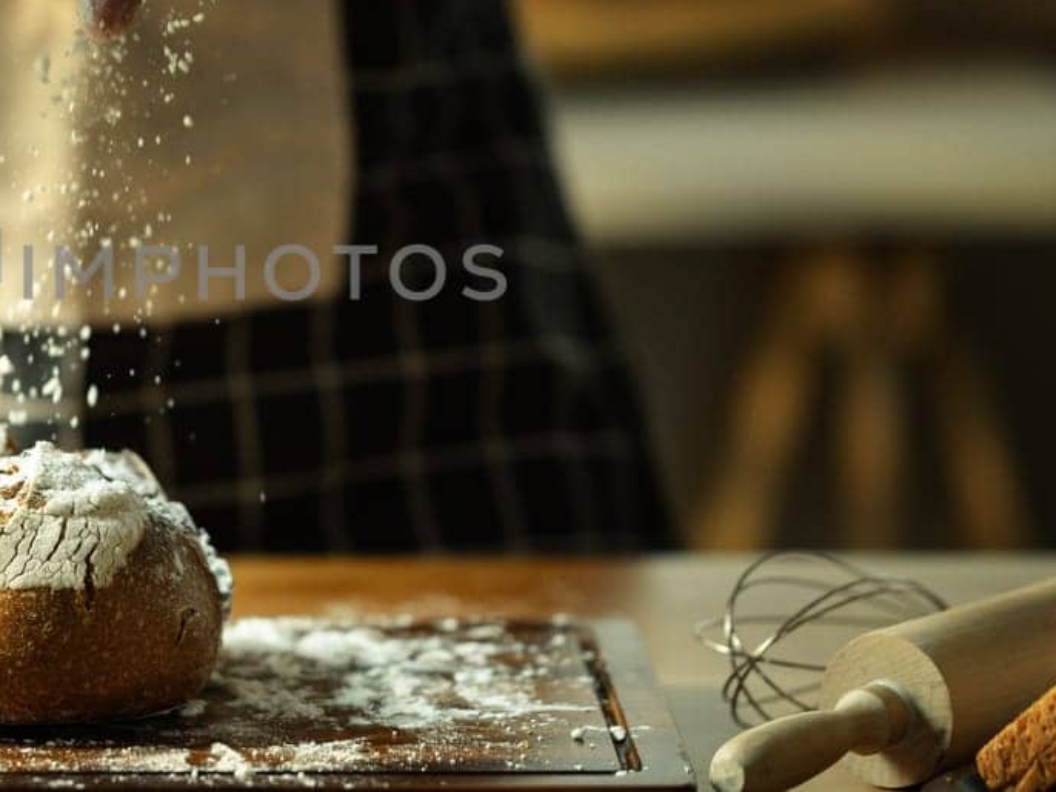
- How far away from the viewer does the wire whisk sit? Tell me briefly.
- It's 1.53 meters away.
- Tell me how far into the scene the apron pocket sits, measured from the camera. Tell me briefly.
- Depth: 1.54 meters.
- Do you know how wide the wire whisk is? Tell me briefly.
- Something like 0.06 meters.
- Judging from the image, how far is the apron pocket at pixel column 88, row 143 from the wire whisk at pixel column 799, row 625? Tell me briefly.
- roughly 0.33 meters
